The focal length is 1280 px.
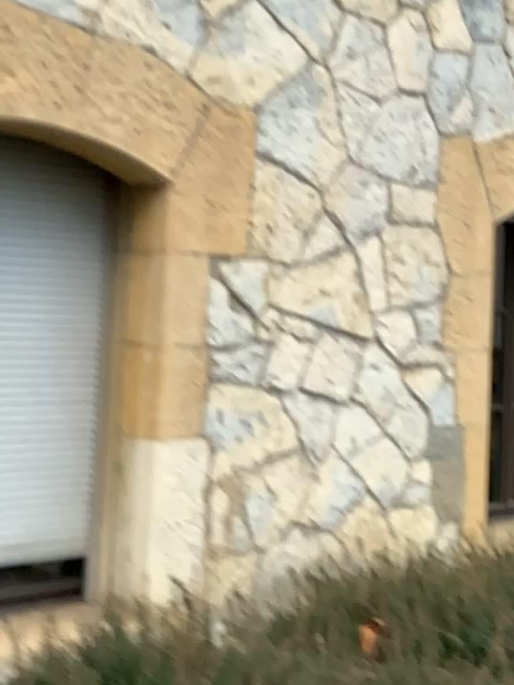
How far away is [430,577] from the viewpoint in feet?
13.7

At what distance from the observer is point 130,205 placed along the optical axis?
194 inches

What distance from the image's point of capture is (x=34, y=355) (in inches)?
192

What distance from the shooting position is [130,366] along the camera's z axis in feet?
16.2

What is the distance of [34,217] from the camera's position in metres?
4.84

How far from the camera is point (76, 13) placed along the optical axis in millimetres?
4451
